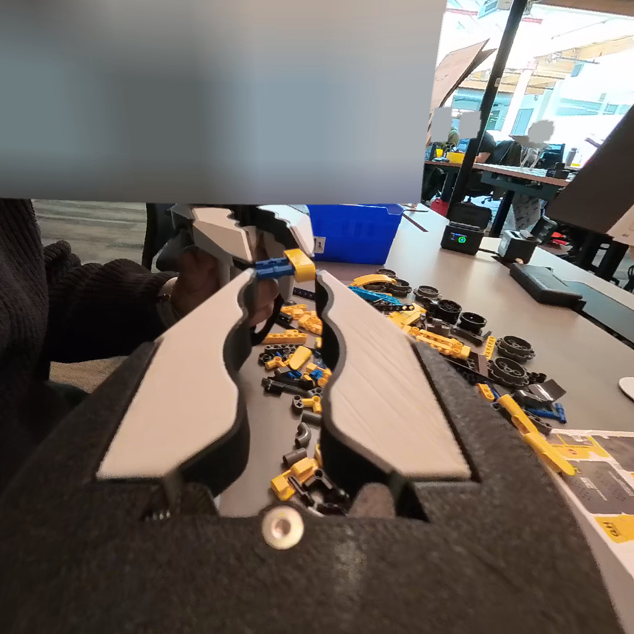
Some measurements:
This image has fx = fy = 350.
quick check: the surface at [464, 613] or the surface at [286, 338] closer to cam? The surface at [464, 613]
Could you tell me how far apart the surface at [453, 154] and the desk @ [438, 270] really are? 4.195 m
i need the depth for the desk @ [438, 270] 0.650 m
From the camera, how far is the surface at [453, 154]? 4.175 m
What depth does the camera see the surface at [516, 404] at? 0.321 m
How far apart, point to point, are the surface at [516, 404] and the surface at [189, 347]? 0.316 m
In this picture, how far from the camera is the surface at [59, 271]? 0.340 m
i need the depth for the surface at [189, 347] 0.091 m
